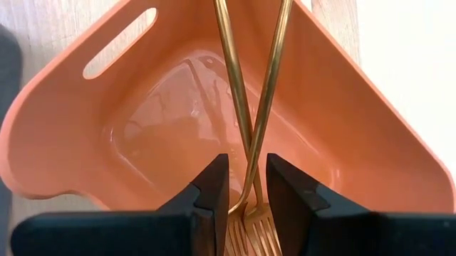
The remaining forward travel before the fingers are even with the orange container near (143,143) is 6 cm.
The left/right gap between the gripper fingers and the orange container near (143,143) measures 7 cm left.
